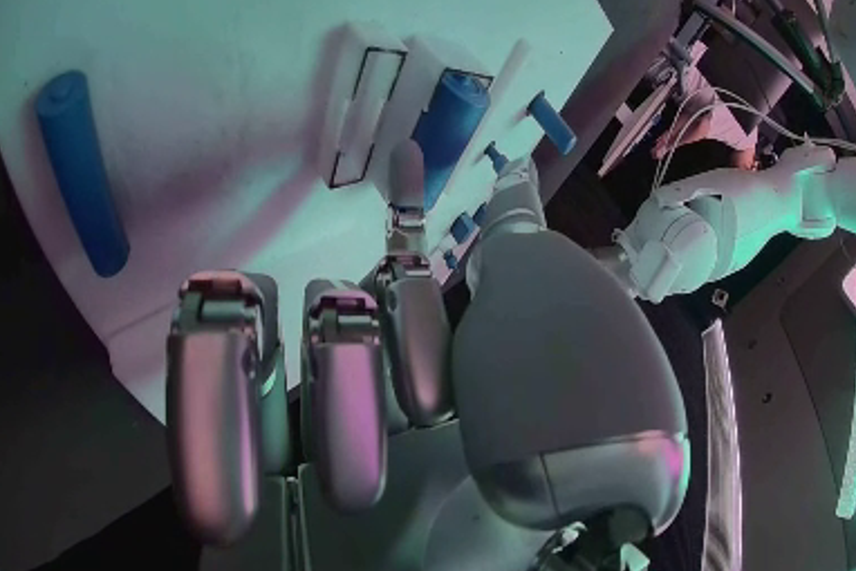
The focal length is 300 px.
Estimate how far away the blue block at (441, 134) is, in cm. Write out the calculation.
Real size ≈ 2.4 cm
Endpoints: (417, 122), (467, 147)
Size in pixels = √((467 − 417)² + (147 − 122)²) = 56 px
Distance = focal length × real size / size in pixels = 300 × 2.4 / 56 = 12.9 cm
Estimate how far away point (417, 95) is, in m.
0.115
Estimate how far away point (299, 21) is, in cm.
7.5
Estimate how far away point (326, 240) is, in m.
0.168
